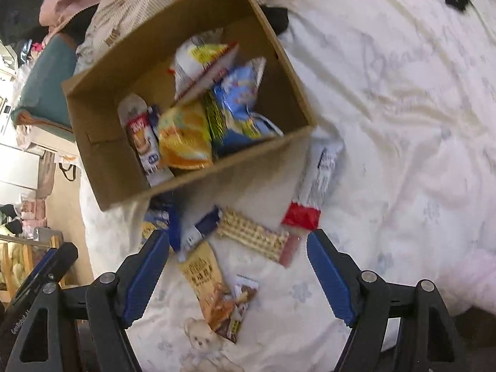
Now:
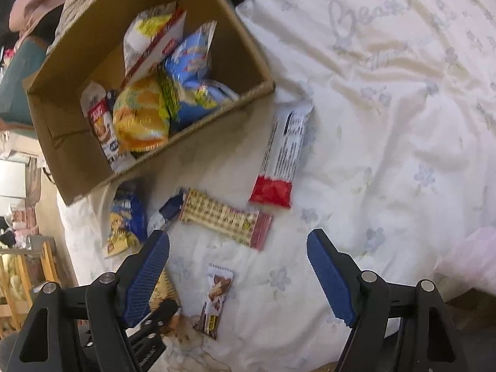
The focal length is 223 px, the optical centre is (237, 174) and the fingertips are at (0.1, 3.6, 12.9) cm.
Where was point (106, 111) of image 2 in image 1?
[147, 125]
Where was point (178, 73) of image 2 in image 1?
[228, 103]
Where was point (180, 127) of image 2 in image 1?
[224, 152]
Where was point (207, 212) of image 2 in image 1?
[242, 230]
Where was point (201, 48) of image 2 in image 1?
[251, 82]
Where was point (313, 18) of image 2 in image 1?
[348, 59]
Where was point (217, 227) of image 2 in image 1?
[250, 244]
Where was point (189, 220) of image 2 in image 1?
[224, 236]
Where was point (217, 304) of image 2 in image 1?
[241, 311]
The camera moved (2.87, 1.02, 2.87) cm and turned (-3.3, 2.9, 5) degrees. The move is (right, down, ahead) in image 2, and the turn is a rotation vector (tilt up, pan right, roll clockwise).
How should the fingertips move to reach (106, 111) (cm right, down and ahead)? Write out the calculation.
In image 1: (147, 125)
Lens distortion: too large to triangulate
Depth ≈ 25.5 cm
Right of the camera ≈ -17.8 cm
Down from the camera ≈ -8.6 cm
From the fingertips = (right, down, depth) − fingertips = (-17.8, -8.6, 25.5) − (0.1, 3.6, 12.9) = (-17.9, -12.2, 12.6) cm
Between the fingers? no
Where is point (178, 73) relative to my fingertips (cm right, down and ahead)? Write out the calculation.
In image 1: (228, 103)
Lens distortion: too large to triangulate
Depth ≈ 19.0 cm
Right of the camera ≈ -5.6 cm
Down from the camera ≈ -9.6 cm
From the fingertips = (right, down, depth) − fingertips = (-5.6, -9.6, 19.0) − (0.1, 3.6, 12.9) = (-5.7, -13.2, 6.1) cm
Between the fingers? no
